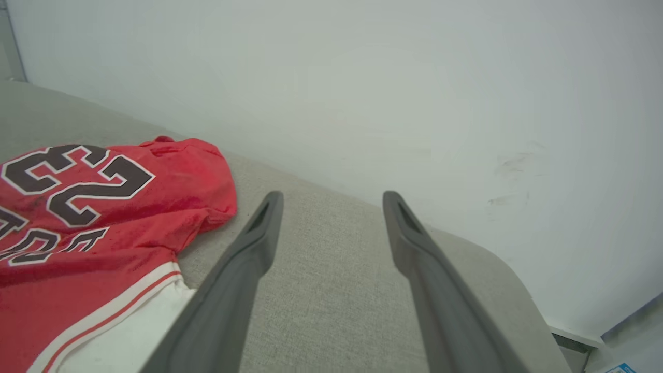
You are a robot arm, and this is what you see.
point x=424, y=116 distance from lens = 0.53 m
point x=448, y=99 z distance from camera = 0.50 m
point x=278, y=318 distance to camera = 0.22 m
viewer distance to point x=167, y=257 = 0.22 m
